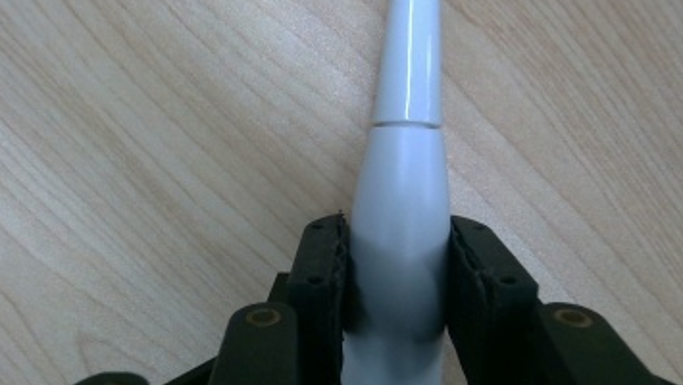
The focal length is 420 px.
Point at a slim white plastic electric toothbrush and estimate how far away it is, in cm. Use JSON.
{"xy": [401, 212], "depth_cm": 8.2}
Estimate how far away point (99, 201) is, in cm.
10.5
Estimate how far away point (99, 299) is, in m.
0.108
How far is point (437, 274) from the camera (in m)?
0.085
